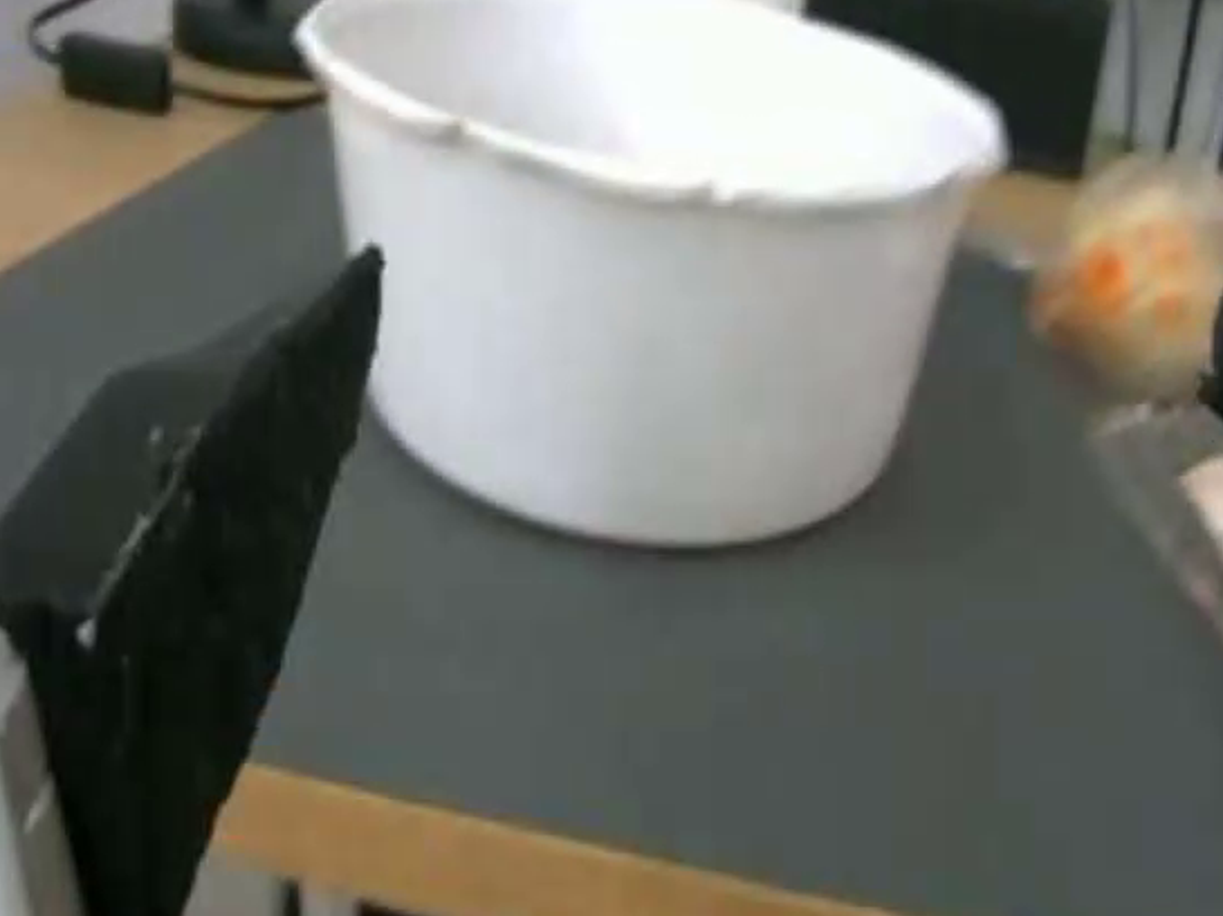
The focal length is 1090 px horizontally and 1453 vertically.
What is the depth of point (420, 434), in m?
0.32
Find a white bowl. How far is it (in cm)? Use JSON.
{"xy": [663, 216], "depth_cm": 26.8}
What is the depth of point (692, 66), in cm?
46.0
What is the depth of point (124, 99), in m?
0.56
